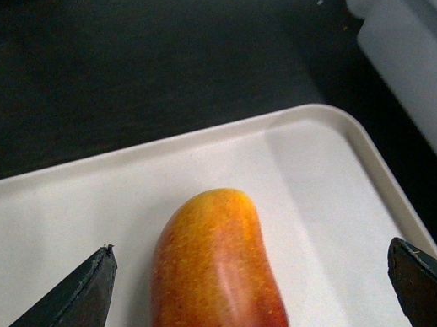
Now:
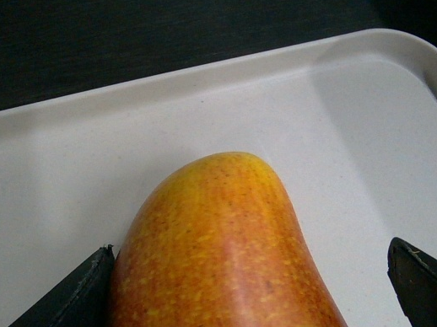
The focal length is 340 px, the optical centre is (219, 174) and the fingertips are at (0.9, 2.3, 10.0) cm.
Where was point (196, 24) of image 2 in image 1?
[189, 100]
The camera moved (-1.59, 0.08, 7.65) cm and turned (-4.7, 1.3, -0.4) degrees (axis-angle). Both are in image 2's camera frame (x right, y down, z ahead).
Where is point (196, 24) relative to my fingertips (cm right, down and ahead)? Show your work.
Match in image 1: (189, 100)
Lens distortion: small
Corrected for the turn = (189, 100) rotated by (4.7, -1.3, 0.4) degrees = (181, 70)
Parallax in y = 70 - 24 = 46 px
Pixels from centre = 70 - 174 = -104 px
Depth = (focal length · move down - pixels from centre · move ahead) / parallax = (340 · 0.08 - (-104) · 7.65) / 46 = (27.2 - (-795.6)) / 46 = 822.8 / 46 = 17.9 cm
Right of the camera = (x - centre x) · depth / focal length = (196 - 219) · 17.9 / 340 = -1.2 cm
Down from the camera = (y - centre y) · depth / focal length = (24 - 174) · 17.9 / 340 = -7.9 cm
Offset = (right, down, depth) - fingertips = (-1.2, -7.9, 17.9) - (0.9, 2.3, 10.0) = (-2.1, -10.2, 7.9) cm
Would the fingertips close on that exact spot? no
